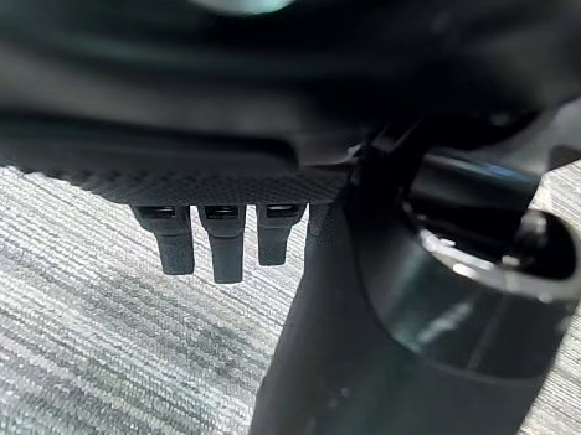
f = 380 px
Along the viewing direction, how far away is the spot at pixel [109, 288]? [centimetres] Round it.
About 19 centimetres
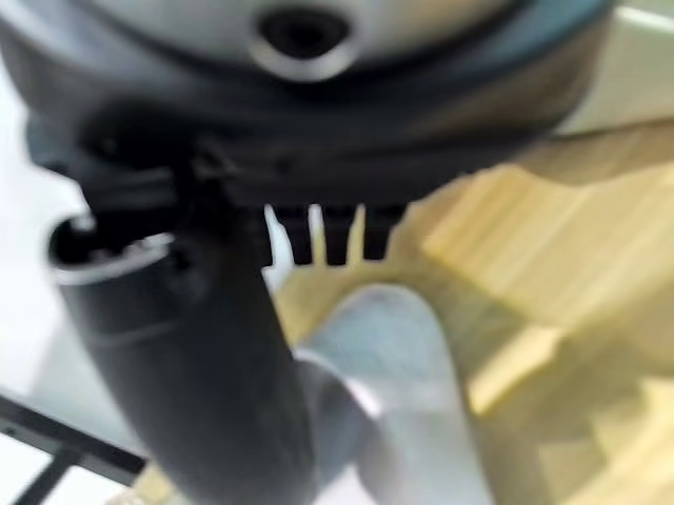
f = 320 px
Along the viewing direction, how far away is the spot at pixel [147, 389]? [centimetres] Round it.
About 5 centimetres
